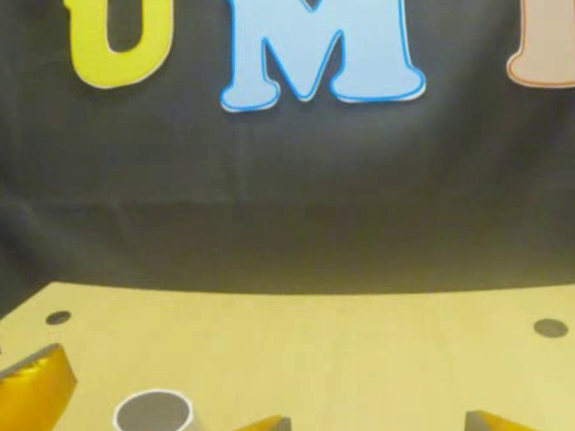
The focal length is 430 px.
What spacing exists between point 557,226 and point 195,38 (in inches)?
30.06

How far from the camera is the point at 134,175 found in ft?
2.632

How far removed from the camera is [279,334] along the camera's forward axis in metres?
0.584

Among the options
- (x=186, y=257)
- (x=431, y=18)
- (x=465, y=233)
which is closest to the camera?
(x=431, y=18)

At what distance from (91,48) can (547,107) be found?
905 mm

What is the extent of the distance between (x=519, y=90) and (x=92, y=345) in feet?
2.649

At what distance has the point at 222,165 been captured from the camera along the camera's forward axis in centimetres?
74.9

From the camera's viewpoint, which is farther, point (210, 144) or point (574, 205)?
point (210, 144)

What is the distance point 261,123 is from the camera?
70.9cm

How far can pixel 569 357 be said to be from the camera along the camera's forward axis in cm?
42.6

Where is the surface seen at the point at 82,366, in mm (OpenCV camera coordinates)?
(-304, 232, 509)

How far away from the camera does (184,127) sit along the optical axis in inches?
29.71

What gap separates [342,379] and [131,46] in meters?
0.780

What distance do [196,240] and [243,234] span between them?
101mm

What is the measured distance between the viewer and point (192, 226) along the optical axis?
793 millimetres

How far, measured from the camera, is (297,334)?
0.579 meters

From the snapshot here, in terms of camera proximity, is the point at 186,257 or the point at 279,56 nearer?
the point at 279,56

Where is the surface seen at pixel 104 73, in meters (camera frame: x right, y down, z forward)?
(-0.401, -0.333, 0.779)

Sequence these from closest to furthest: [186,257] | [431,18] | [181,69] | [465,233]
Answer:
[431,18], [465,233], [181,69], [186,257]

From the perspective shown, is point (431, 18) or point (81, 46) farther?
point (81, 46)

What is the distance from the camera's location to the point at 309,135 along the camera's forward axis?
68.7cm

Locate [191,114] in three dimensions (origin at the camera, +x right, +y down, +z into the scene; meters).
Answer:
(-0.184, -0.209, 0.746)

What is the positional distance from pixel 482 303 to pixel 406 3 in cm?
57.7
